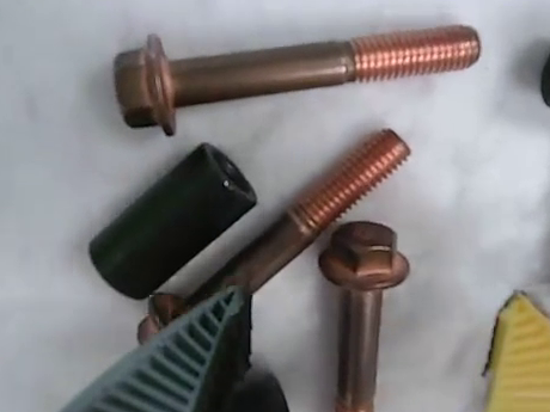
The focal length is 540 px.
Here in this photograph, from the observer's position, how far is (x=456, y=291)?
0.146 meters

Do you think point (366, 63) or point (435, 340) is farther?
point (435, 340)

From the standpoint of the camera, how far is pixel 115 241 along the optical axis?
0.128 m

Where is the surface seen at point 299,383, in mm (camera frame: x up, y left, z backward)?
(-51, -7, -157)

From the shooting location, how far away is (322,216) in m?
0.130

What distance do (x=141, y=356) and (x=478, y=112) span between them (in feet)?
0.304

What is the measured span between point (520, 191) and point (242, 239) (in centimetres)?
7.2

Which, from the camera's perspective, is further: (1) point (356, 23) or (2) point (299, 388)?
(2) point (299, 388)

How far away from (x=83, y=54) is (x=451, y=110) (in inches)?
3.40

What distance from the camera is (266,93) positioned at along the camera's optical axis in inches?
4.64

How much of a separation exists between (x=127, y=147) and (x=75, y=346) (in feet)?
0.192

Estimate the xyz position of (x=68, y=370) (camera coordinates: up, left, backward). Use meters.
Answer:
(-0.045, 0.056, -0.152)

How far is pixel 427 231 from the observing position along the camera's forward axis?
140 mm

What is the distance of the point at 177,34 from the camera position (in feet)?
0.394

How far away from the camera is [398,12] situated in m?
0.119

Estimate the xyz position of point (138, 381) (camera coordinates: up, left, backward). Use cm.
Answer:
(-3.0, 2.3, -9.5)

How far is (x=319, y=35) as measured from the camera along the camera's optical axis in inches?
4.75

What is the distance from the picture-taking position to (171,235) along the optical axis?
12.5 centimetres

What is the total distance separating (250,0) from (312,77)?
2.2 cm

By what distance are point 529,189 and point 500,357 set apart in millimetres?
55
